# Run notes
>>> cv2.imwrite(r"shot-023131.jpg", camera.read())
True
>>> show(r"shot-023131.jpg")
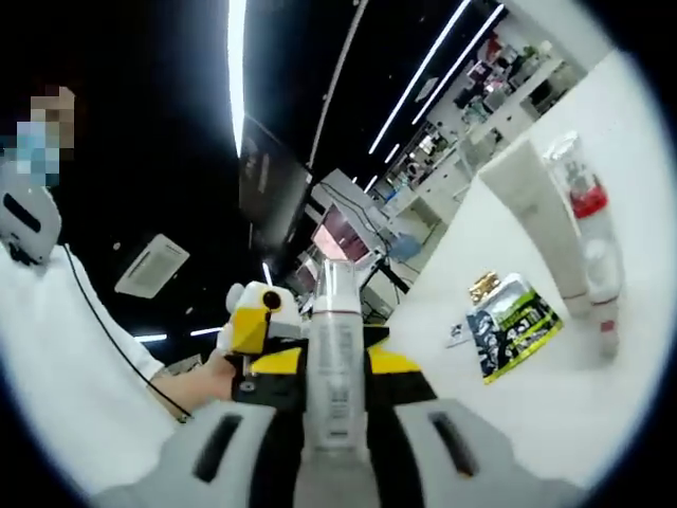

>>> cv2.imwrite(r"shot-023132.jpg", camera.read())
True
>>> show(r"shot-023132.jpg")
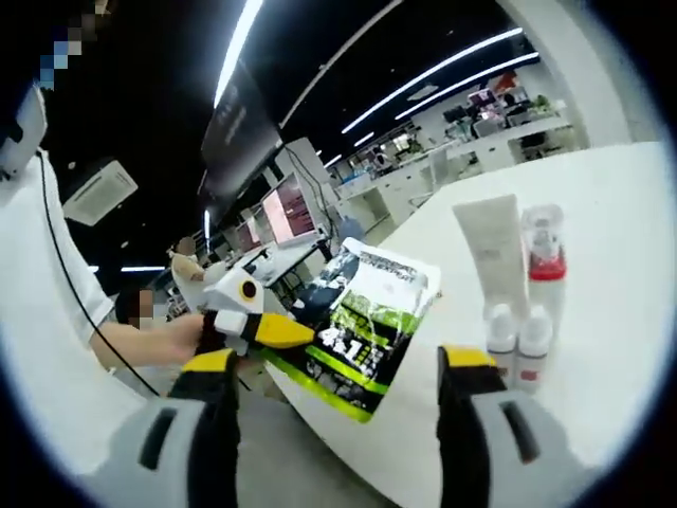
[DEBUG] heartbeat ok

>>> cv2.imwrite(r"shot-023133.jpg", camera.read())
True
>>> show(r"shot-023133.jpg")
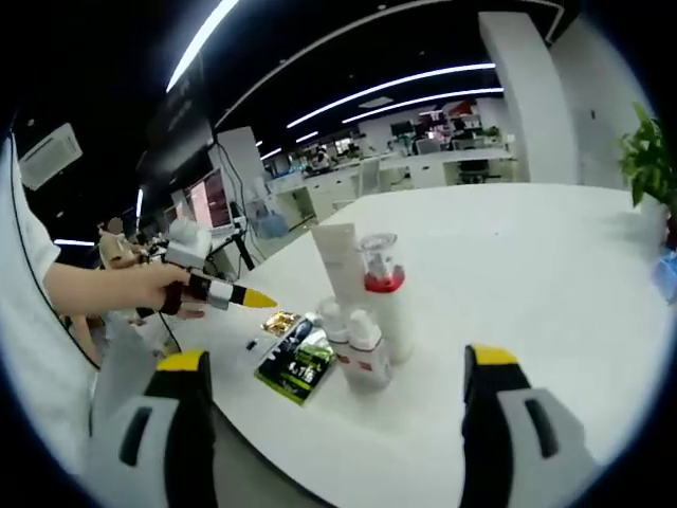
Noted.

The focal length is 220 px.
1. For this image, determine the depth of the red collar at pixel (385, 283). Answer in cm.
From where the picture was taken, the red collar at pixel (385, 283) is about 21 centimetres away.
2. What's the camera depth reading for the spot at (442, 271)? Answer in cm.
Looking through the camera, the spot at (442, 271) is about 40 centimetres away.
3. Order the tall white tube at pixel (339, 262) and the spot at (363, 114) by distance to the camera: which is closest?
Of the tall white tube at pixel (339, 262) and the spot at (363, 114), nearest the camera position is the tall white tube at pixel (339, 262).
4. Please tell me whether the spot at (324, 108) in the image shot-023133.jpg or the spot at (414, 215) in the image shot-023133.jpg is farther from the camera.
Between the spot at (324, 108) in the image shot-023133.jpg and the spot at (414, 215) in the image shot-023133.jpg, the object deeper in the scene is the spot at (324, 108) in the image shot-023133.jpg.
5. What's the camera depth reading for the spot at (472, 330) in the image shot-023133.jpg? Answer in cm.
The picture puts the spot at (472, 330) in the image shot-023133.jpg at a depth of 25 centimetres.
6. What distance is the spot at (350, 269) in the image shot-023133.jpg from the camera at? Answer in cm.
The camera sees the spot at (350, 269) in the image shot-023133.jpg at a depth of 24 centimetres.
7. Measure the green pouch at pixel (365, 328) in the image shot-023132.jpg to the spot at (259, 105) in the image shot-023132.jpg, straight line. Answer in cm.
distance from the green pouch at pixel (365, 328) in the image shot-023132.jpg to the spot at (259, 105) in the image shot-023132.jpg is roughly 62 centimetres
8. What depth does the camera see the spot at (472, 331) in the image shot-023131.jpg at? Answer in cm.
The camera sees the spot at (472, 331) in the image shot-023131.jpg at a depth of 28 centimetres.
